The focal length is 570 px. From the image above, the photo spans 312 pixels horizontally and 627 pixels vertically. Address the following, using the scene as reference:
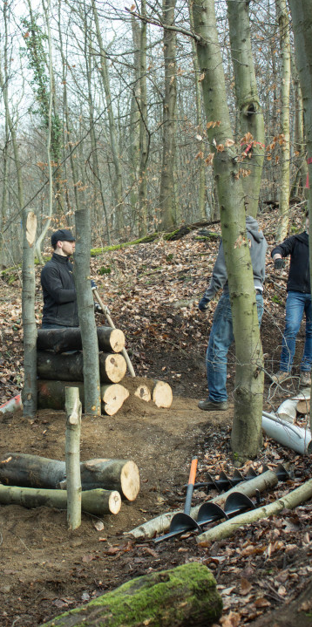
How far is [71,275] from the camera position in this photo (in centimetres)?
768

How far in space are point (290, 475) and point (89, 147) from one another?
2861 cm

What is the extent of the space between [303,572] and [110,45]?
21.4 m

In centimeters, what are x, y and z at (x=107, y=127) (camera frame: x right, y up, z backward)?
(-192, 735, -2196)

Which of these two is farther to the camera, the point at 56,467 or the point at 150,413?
the point at 150,413

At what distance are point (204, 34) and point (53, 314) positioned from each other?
13.3 ft

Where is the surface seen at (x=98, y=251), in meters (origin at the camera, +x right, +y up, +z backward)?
(-1.53, 1.66, -15.09)

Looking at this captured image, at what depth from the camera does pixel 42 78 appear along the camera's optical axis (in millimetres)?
20445

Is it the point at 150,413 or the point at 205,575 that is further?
the point at 150,413

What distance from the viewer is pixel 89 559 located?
4.15m

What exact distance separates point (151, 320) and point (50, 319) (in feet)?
9.05

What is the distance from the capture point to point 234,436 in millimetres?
5539

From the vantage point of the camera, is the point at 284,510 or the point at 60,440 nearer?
the point at 284,510

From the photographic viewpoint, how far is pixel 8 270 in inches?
608

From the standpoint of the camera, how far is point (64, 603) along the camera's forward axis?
3.50m

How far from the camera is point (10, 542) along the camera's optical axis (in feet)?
15.1

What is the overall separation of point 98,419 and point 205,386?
2.57 meters

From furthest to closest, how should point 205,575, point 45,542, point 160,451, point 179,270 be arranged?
1. point 179,270
2. point 160,451
3. point 45,542
4. point 205,575

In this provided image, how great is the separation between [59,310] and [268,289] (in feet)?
15.9

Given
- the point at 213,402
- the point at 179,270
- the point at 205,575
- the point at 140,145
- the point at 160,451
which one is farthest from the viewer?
the point at 140,145

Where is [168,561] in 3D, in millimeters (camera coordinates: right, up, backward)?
(82, -1578, -3750)

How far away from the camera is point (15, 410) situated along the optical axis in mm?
7686

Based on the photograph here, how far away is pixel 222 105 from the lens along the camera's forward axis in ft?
17.1
